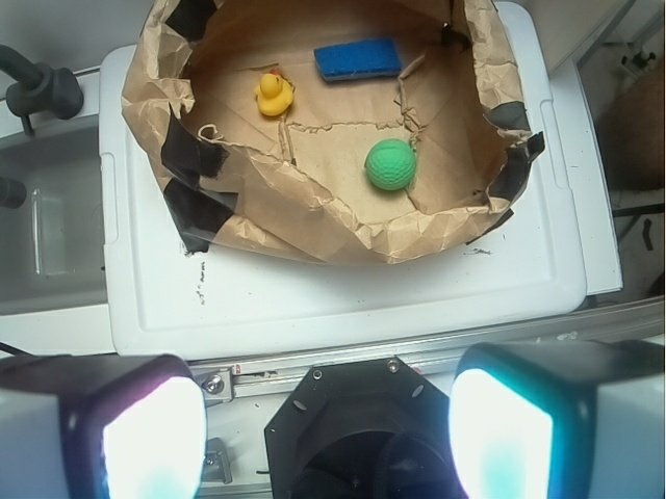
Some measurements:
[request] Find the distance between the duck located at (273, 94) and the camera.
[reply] 28.4 centimetres
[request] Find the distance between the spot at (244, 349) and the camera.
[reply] 28.6 centimetres
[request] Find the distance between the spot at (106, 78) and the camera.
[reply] 31.3 centimetres
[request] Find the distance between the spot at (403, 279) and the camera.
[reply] 28.7 centimetres
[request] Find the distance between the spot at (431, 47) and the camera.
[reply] 29.3 centimetres
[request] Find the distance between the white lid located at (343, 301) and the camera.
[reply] 28.6 centimetres
